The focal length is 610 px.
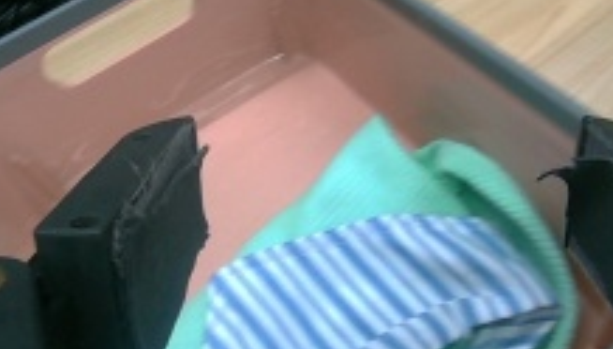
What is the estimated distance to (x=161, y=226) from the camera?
8.8cm

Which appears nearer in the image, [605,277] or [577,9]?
[605,277]

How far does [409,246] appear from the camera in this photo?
23.6cm

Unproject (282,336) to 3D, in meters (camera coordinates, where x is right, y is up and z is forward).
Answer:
(-0.009, -0.061, 0.231)

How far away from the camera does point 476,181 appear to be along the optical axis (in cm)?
23.7

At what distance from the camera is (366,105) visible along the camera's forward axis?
32.7 centimetres

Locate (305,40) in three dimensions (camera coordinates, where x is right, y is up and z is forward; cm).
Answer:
(0.0, 7.7, 35.2)

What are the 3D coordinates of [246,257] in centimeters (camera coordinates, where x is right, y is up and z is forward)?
(-2.4, -3.3, 24.7)

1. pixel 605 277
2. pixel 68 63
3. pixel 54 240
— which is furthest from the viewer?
pixel 68 63

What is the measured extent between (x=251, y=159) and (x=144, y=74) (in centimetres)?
7.4

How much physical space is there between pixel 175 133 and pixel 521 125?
150 mm

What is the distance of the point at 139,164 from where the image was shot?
0.090m

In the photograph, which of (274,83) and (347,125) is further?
(274,83)

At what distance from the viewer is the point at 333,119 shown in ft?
1.074

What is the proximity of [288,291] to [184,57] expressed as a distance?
0.158 metres

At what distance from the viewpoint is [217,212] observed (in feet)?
1.013

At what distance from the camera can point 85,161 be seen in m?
0.341

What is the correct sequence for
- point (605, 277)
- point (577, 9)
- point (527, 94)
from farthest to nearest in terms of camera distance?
point (577, 9), point (527, 94), point (605, 277)

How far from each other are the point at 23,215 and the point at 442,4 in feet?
0.860

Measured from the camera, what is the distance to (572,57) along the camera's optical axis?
31.8 centimetres

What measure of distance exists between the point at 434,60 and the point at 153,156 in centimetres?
17.4

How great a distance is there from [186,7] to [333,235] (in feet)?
0.533
